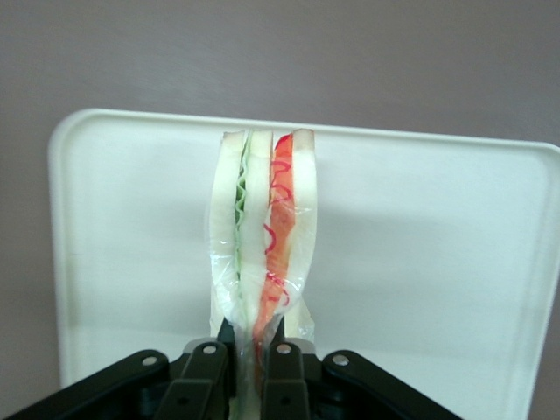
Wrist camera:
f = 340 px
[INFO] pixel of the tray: (437,262)
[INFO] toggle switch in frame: nope
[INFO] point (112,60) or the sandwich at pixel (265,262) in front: the sandwich at pixel (265,262)
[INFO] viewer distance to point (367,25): 235 mm
